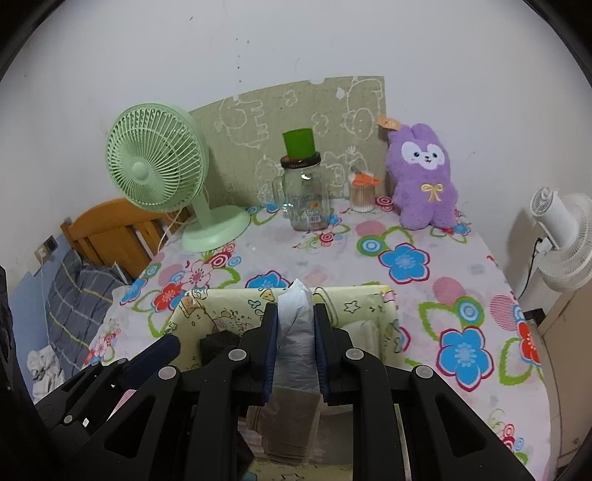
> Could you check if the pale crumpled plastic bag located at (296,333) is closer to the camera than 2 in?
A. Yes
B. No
B
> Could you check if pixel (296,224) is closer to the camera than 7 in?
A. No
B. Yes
A
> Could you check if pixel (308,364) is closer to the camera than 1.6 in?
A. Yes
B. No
B
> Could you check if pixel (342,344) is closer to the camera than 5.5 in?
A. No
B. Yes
B
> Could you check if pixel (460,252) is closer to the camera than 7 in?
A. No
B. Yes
A
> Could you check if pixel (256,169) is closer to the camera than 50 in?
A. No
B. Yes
B
